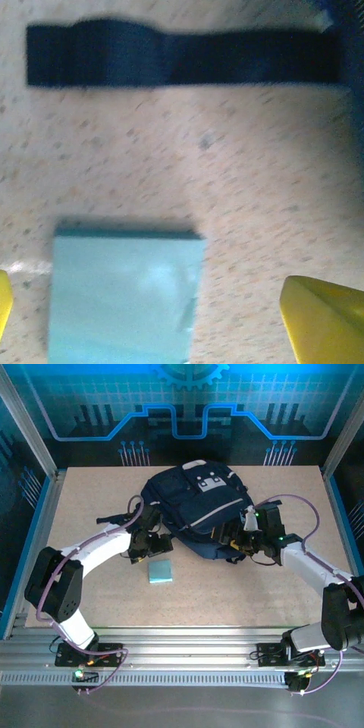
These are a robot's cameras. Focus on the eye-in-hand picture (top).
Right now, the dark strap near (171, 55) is 10 cm from the gripper tips.
